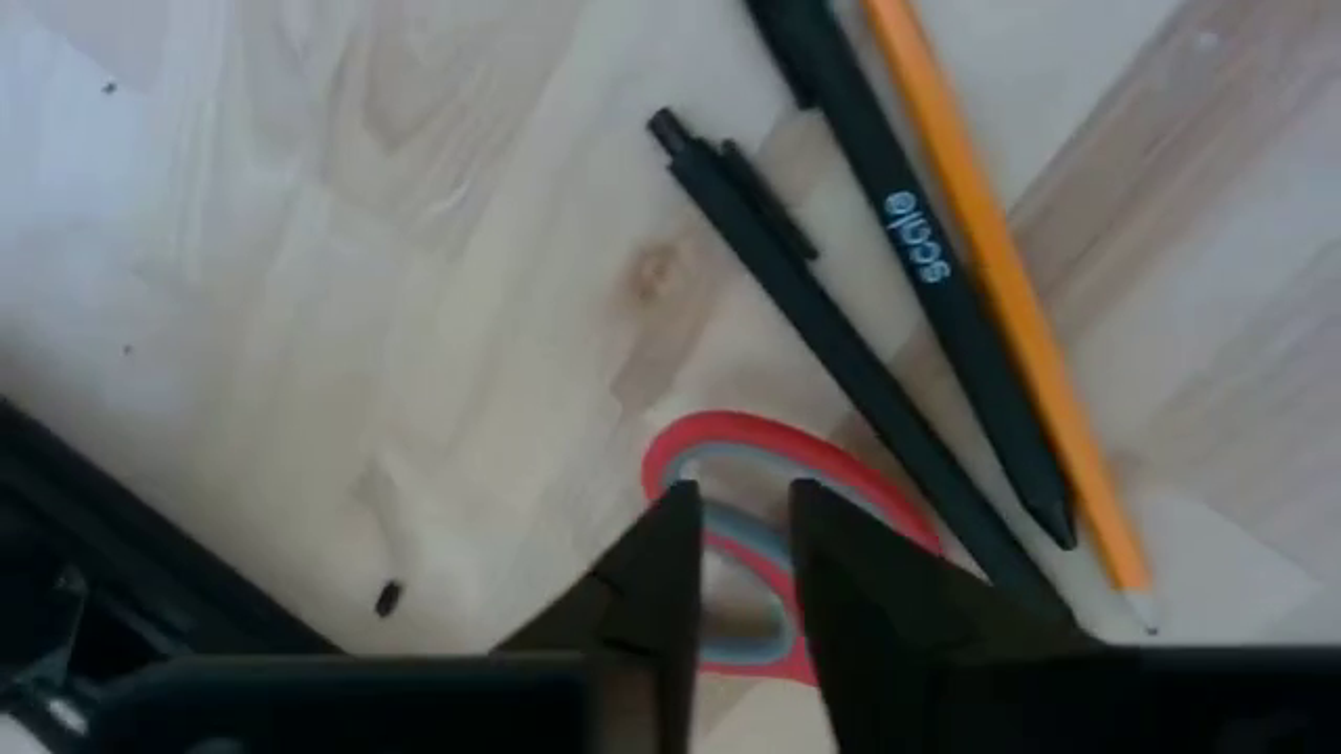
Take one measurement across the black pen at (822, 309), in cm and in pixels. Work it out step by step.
Actual size ≈ 14.0 cm
Edges: (665, 109), (1064, 619)
Size in pixels = √((1064 - 665)² + (619 - 109)²) = 648 px
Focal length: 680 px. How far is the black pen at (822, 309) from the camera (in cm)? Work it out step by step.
Depth = focal length × actual size / size in pixels = 680 × 14.0 / 648 = 14.7 cm
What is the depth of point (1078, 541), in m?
0.146
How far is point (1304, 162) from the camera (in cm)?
11.7
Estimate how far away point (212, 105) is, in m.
0.167
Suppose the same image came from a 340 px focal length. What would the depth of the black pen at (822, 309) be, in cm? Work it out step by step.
Depth = focal length × actual size / size in pixels = 340 × 14.0 / 648 = 7.3 cm
